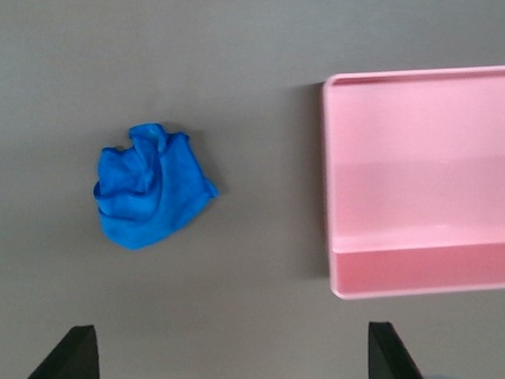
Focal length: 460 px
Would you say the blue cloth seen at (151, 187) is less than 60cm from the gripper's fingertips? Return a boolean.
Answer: True
